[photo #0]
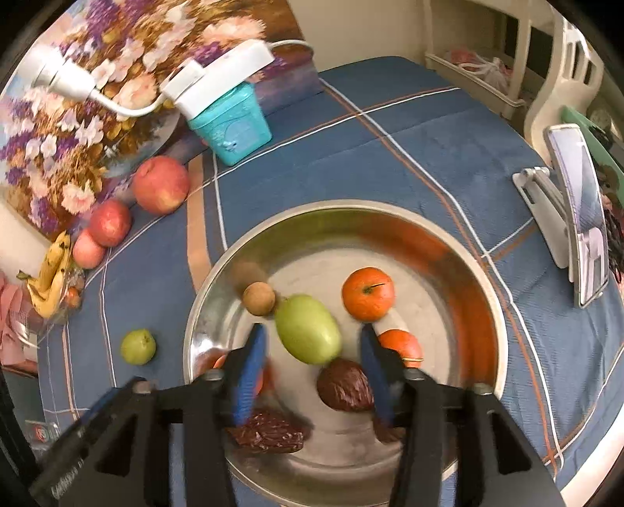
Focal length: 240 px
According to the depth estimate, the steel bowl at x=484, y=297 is 12.4cm from the camera.
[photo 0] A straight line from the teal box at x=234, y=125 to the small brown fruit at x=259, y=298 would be 19.2cm long.
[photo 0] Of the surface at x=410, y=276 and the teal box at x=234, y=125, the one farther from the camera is the teal box at x=234, y=125.
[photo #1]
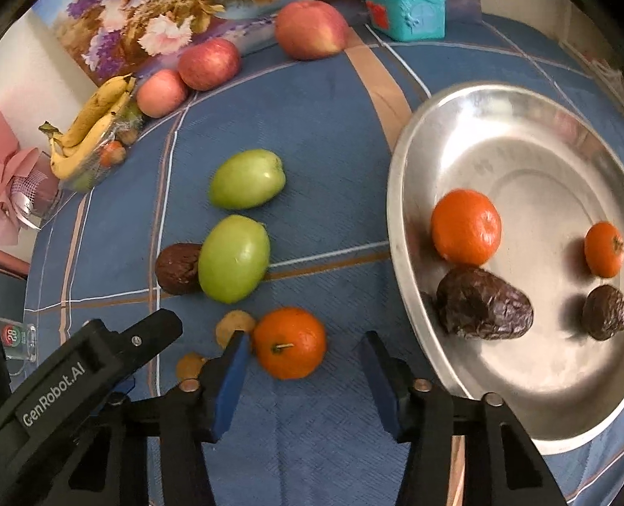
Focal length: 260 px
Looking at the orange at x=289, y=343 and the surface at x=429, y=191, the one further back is the surface at x=429, y=191.
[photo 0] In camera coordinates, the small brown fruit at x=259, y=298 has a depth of 17.6cm.
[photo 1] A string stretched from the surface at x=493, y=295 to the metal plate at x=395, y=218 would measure 5.4cm.
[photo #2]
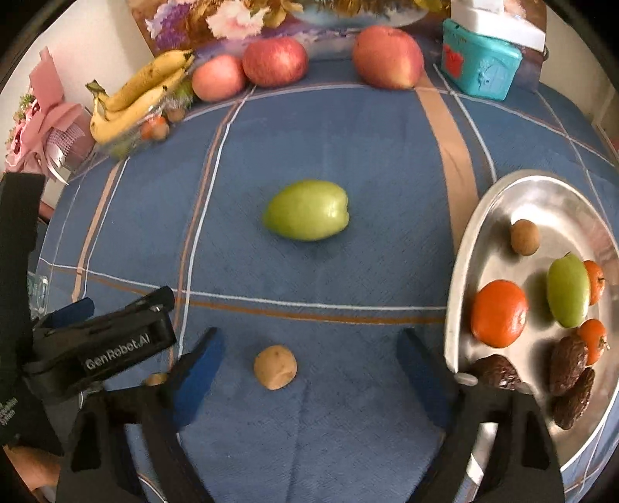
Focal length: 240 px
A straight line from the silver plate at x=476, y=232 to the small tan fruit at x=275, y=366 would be 13.0cm long.
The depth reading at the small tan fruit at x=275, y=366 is 11.9cm.
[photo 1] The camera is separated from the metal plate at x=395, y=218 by 10.7cm.
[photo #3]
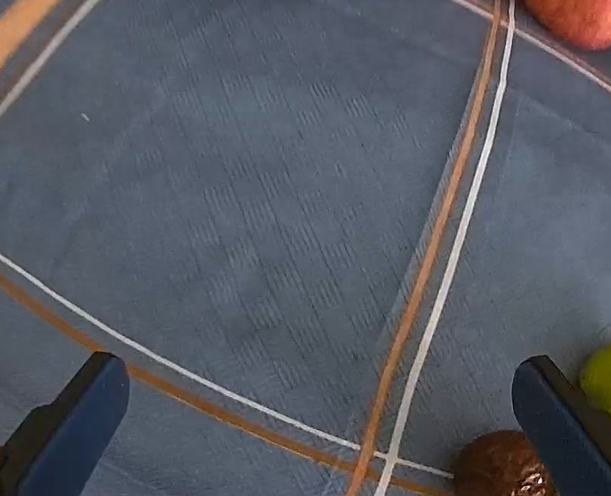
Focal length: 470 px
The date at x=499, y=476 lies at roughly 12.7cm from the camera.
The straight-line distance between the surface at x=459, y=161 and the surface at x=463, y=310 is 6.2cm.
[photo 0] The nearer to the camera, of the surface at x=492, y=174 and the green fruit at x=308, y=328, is the green fruit at x=308, y=328.
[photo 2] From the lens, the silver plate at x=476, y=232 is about 10.3cm away.
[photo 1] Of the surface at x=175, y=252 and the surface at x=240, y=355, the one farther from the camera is the surface at x=175, y=252.
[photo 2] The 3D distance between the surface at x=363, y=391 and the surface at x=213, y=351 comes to 8.7cm.
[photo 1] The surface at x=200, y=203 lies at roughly 18.5cm from the camera.
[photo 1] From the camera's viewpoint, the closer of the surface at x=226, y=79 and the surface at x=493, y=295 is the surface at x=493, y=295.
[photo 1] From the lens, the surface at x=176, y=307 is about 16.2cm away.
